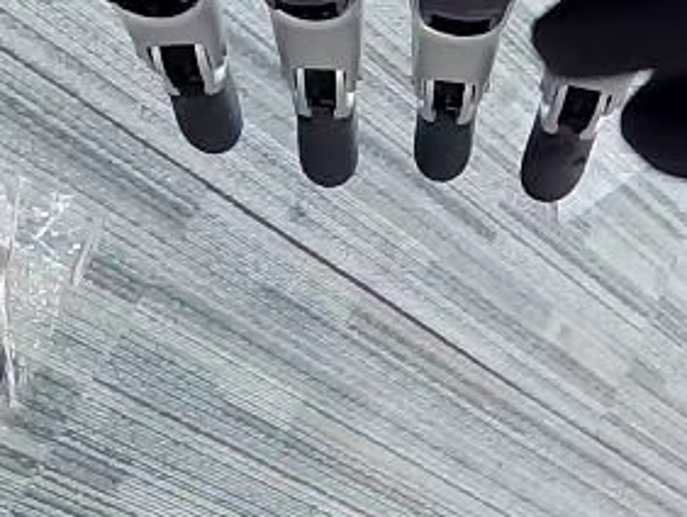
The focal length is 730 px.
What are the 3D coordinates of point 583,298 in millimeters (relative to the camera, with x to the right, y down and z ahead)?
(233, 40, 686)

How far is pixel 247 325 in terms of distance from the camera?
1.914 feet

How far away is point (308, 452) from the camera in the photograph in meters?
0.595

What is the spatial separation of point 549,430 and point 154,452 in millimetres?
349

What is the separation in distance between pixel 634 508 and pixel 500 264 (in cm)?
29.4

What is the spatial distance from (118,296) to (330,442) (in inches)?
7.79

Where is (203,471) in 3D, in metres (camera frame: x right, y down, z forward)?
(-0.103, 0.161, 0.570)

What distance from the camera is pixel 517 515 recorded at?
2.160 ft

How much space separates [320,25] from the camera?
14.7 centimetres

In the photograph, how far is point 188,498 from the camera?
56.7cm

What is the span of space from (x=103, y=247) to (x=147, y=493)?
181mm

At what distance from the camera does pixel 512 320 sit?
2.167 feet

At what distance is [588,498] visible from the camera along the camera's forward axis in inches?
26.88

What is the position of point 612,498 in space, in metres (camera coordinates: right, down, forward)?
(0.267, 0.241, 0.692)

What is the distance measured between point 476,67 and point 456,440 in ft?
1.721

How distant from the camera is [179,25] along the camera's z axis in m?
0.136

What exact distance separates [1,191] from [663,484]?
0.648 m

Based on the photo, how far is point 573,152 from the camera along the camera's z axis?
17.1 centimetres
